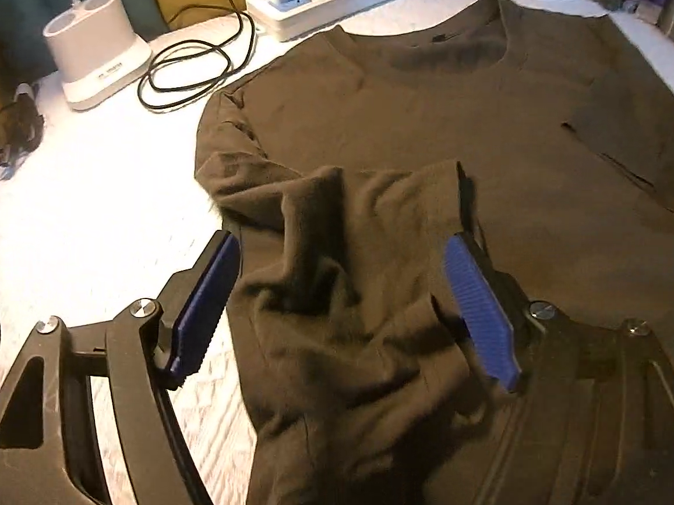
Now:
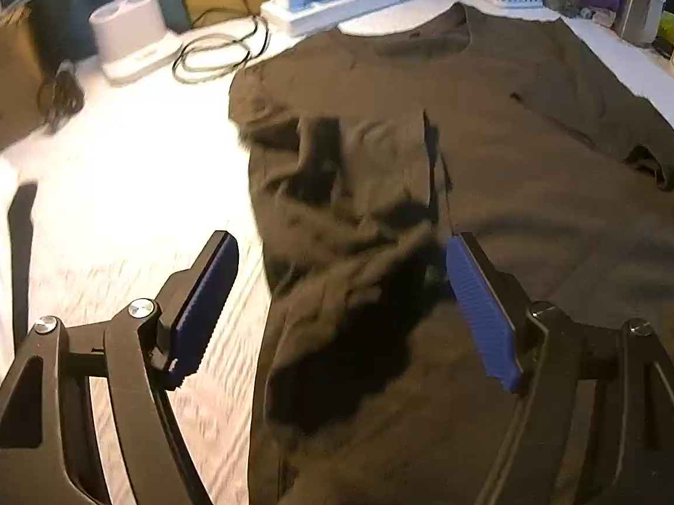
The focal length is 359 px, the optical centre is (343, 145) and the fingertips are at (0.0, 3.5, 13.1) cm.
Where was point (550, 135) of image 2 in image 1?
[609, 183]
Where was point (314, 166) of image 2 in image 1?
[307, 266]
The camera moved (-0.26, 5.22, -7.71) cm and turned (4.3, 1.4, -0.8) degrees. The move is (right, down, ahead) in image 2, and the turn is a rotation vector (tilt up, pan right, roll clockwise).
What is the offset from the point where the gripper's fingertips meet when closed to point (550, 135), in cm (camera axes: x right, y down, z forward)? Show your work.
Match in image 1: (609, 183)
Lens distortion: too large to triangulate
Depth by eye ≈ 27.2 cm
Right of the camera ≈ 17.8 cm
Down from the camera ≈ -0.9 cm
Offset = (right, down, depth) - fingertips = (17.8, -0.9, 27.2) - (0.0, 3.5, 13.1) = (17.8, -4.4, 14.1) cm
Between the fingers? no
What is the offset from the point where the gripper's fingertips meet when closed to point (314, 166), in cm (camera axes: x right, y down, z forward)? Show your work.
Match in image 1: (307, 266)
Lens distortion: small
With the camera's turn undone = (307, 266) rotated by (-4.3, -1.4, 0.8) degrees = (295, 297)
Shift in y = 297 - 166 = 131 px
Pixels from centre = 297 - 145 = 152 px
Depth = (focal length * move down - pixels from centre * move ahead) / shift = (359 * 5.22 - 152 * (-7.71)) / 131 = (1873.98 - (-1171.92)) / 131 = 3045.9 / 131 = 23.3 cm
Right of the camera = (x - centre x) * depth / focal length = (314 - 343) * 23.3 / 359 = -1.9 cm
Down from the camera = (y - centre y) * depth / focal length = (166 - 145) * 23.3 / 359 = 1.4 cm
Offset = (right, down, depth) - fingertips = (-1.9, 1.4, 23.3) - (0.0, 3.5, 13.1) = (-1.9, -2.1, 10.2) cm
Between the fingers? no
